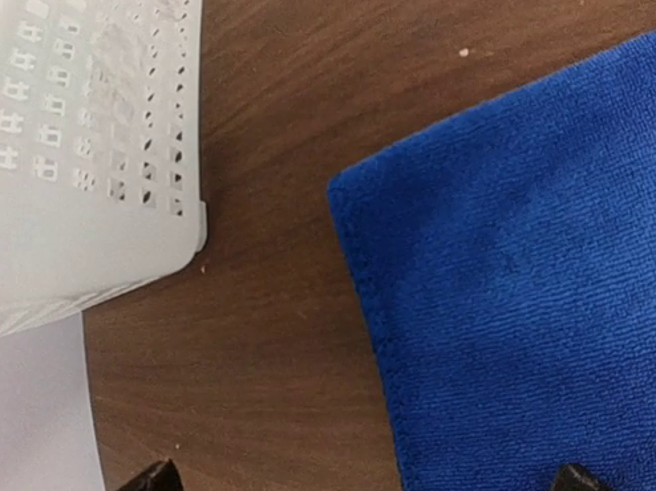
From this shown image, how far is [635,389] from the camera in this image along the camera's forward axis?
3.13 inches

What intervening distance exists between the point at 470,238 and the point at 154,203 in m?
0.108

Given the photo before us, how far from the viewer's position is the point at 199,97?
201 millimetres

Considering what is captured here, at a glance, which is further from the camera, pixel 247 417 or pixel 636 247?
pixel 247 417

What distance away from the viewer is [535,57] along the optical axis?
0.344 feet

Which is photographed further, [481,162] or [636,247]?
[481,162]

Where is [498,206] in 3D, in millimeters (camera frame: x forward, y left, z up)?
(105, -42, 10)

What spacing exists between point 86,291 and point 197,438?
3.30 inches

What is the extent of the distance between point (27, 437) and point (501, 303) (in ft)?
1.034

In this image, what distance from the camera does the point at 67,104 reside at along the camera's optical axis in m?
0.120

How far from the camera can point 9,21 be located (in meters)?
0.097

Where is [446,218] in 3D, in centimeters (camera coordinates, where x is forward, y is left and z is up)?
(11.3, -3.1, 0.7)

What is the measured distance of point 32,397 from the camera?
9.94 inches

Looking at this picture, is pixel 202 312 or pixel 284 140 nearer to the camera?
pixel 284 140

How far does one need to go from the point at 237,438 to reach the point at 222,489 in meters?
0.029

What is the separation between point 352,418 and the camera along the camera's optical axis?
0.429ft

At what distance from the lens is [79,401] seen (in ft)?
0.853
